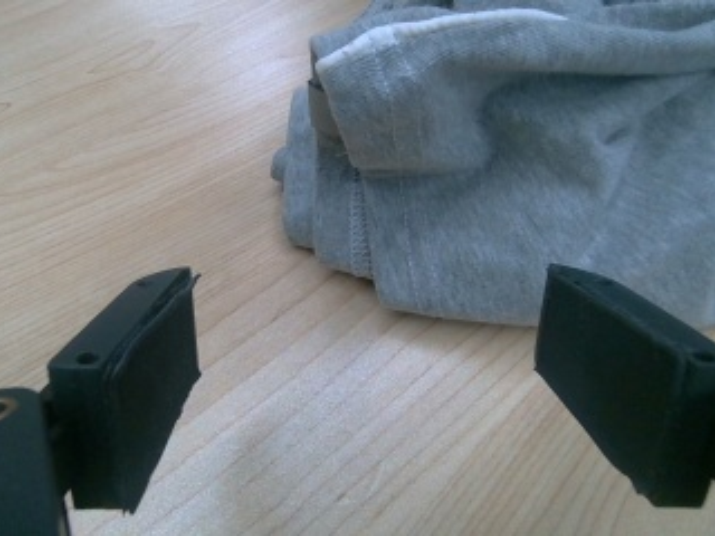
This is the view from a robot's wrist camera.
Of point [559, 126] and point [21, 54], the one nearer the lens is point [559, 126].
Of point [671, 144] and point [204, 103], the one with the larger depth is point [204, 103].
Between point [43, 121] and point [564, 99], the lens is nearest to point [564, 99].
